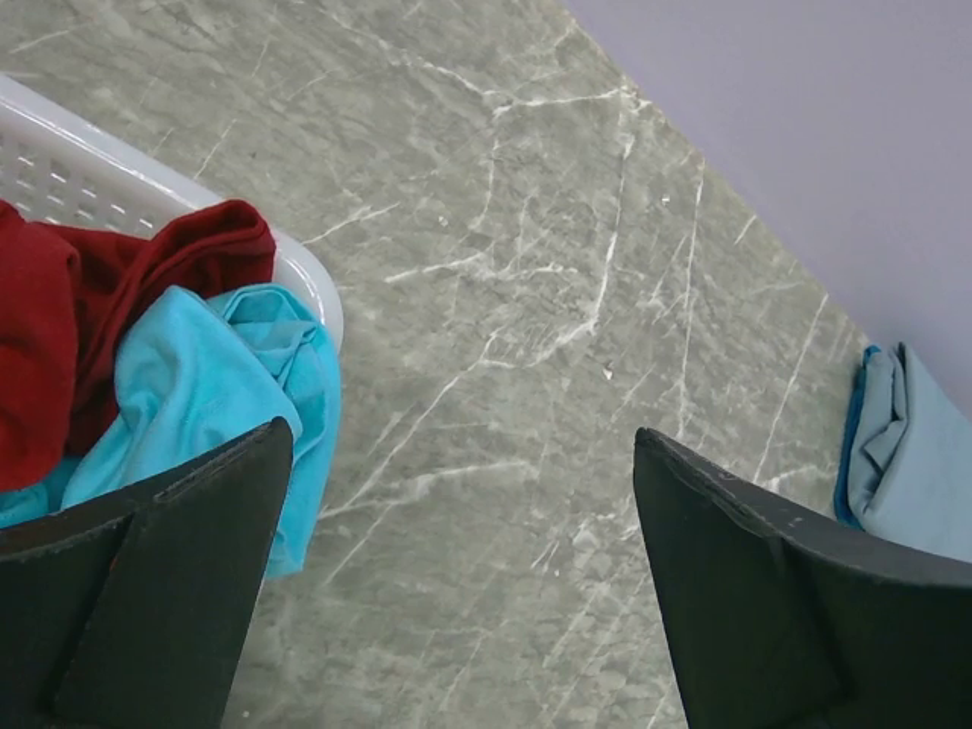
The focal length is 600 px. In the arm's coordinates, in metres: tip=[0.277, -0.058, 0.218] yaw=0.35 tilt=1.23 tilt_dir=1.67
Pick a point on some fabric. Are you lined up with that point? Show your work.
Fabric: pixel (210, 371)
Going straight down, the gripper lands at: (327, 467)
Error right in the picture ≈ -0.046 m
Error up in the picture ≈ 0.026 m
Picture right, in the arm's axes = (cos(yaw), sin(yaw)) = (cos(0.35), sin(0.35)) = (0.939, 0.343)
Picture up, in the arm's axes = (-sin(yaw), cos(yaw)) = (-0.343, 0.939)
Move = error right × picture right + error up × picture up = -0.046 × (0.939, 0.343) + 0.026 × (-0.343, 0.939) = (-0.052, 0.009) m
Goal = tip + move = (0.277, -0.058) + (-0.052, 0.009) = (0.225, -0.049) m
Distance to move = √((-0.052)² + 0.009²) = 0.053 m
Lined up (within 0.02 m)? 0.053 ≥ 0.02, so no
